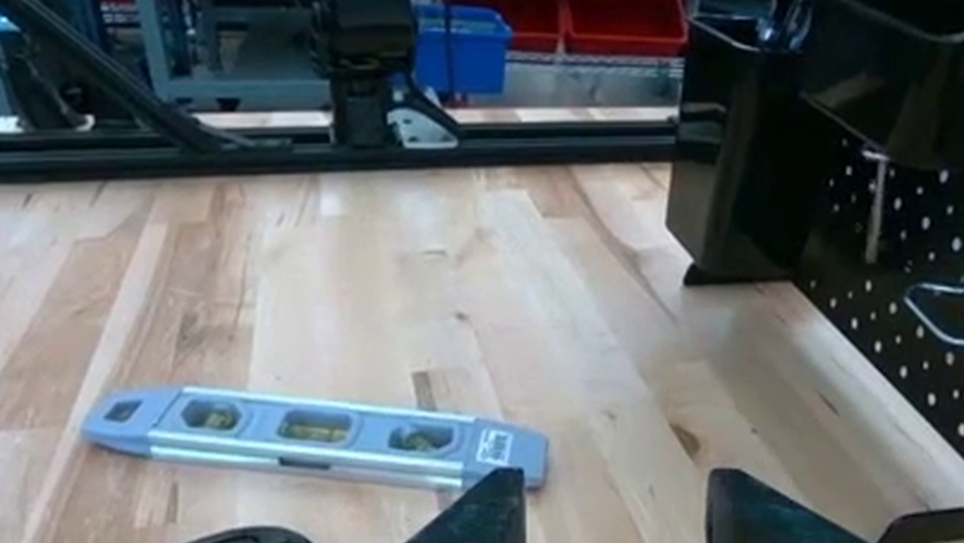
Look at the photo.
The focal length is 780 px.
**Is the blue-silver level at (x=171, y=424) at a distance of less than 0.2 m from the tips of the gripper fingers?**
Nope.

